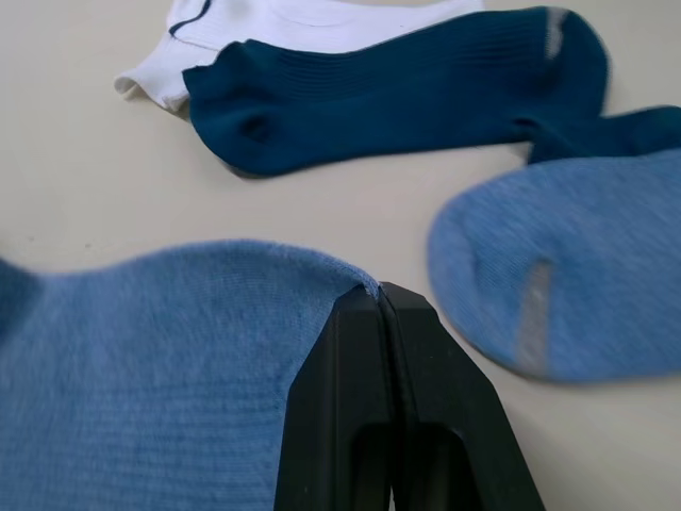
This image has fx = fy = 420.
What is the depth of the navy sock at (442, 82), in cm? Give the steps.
Real span ≈ 19.9 cm
Opposite edges: (192, 117), (606, 60)
Span in the image = √((606 - 192)² + (117 - 60)²) = 418 px
Distance = focal length · real span / span in the image = 420 · 19.9 / 418 = 20.0 cm
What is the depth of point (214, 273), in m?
0.118
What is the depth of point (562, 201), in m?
0.153
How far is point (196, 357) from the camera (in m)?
0.119
